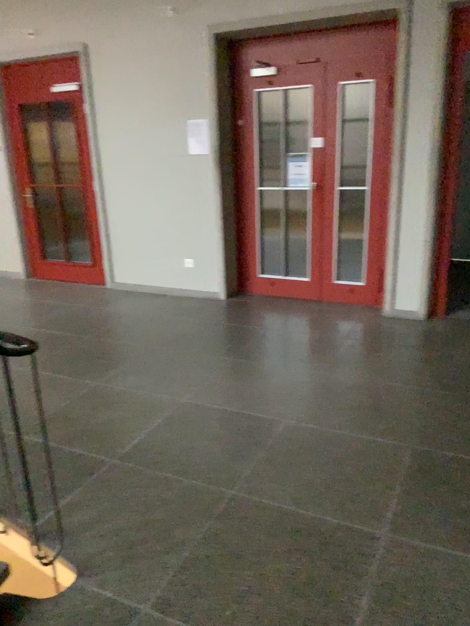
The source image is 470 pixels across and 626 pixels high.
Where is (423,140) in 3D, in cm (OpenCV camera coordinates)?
(149, -137, 415)

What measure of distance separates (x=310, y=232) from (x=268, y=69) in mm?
1507

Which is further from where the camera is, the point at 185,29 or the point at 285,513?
the point at 185,29

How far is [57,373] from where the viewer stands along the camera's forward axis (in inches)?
147

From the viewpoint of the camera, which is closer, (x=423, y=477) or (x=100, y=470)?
(x=423, y=477)

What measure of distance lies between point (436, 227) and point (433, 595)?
3.16 m

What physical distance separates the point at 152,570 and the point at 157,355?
210 centimetres

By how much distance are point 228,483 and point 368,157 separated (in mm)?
3201

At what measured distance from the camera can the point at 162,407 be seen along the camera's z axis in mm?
3199

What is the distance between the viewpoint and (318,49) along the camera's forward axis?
14.7 feet

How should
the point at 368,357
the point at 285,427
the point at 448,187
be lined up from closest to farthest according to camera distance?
the point at 285,427, the point at 368,357, the point at 448,187

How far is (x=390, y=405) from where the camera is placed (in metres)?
3.11

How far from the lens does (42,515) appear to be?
233 centimetres

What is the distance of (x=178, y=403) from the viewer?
3250mm

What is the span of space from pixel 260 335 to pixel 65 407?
1.69 m

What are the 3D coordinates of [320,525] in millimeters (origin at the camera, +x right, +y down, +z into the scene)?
(350, 869, 2177)

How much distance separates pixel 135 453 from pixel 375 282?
2.92 m

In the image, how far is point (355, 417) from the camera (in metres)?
2.99

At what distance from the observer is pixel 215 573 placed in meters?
1.96

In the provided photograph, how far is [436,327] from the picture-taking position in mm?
4317

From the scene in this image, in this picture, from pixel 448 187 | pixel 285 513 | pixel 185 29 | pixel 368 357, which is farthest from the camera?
pixel 185 29

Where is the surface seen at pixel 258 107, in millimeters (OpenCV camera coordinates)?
(214, -1910, 4880)

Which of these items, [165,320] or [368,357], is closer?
[368,357]
